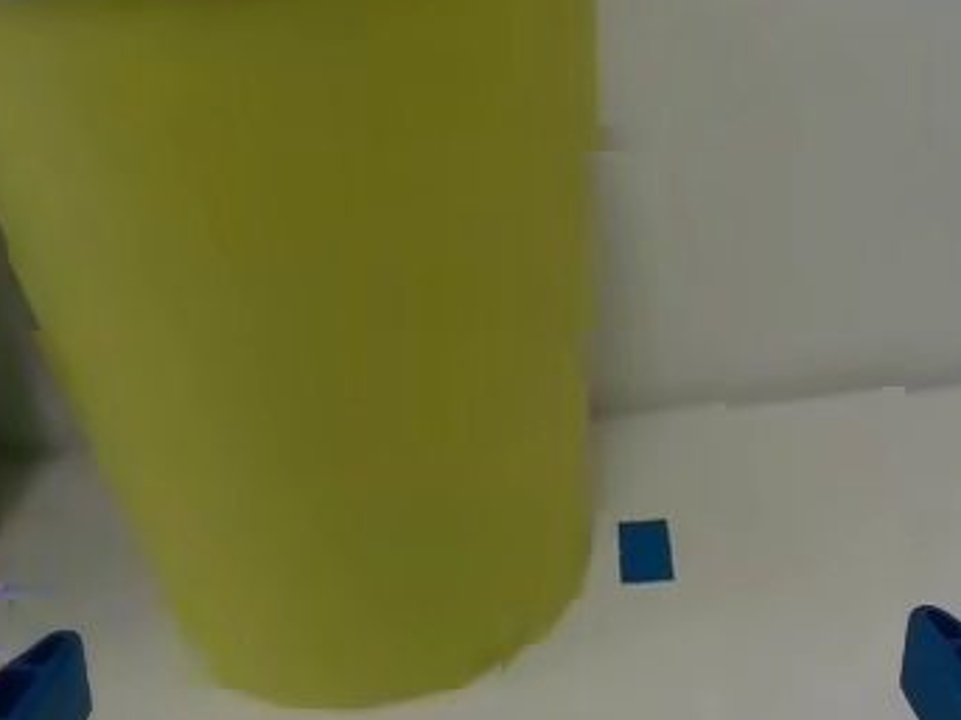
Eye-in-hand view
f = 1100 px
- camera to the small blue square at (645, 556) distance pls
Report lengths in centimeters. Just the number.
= 40.2
